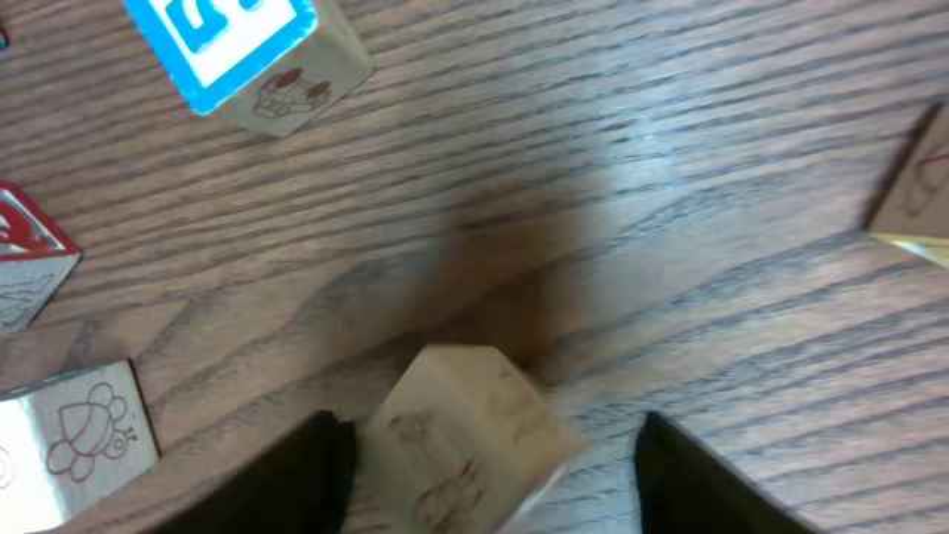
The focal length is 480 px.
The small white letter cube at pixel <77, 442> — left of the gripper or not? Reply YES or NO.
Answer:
YES
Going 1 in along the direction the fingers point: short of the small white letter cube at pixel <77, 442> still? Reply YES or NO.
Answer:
NO
